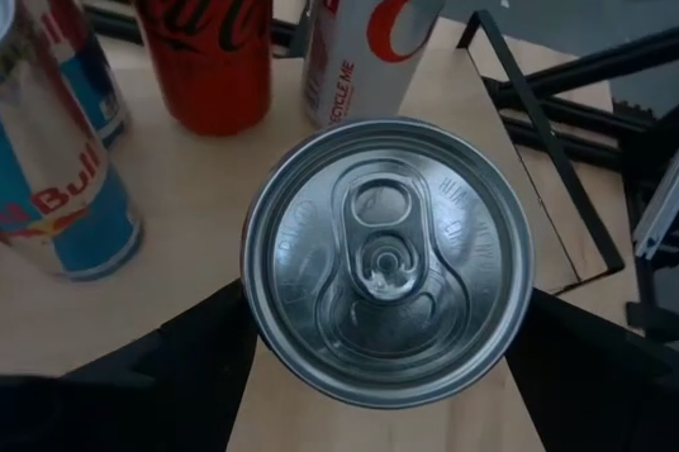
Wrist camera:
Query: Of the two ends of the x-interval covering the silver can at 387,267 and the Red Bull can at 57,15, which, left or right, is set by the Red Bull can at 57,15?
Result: left
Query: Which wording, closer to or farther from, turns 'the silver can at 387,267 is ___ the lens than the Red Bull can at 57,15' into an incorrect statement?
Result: farther from
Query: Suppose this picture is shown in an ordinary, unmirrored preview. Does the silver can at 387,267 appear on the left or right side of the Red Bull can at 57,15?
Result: right
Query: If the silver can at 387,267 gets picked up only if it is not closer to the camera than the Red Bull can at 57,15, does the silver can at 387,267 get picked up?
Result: no
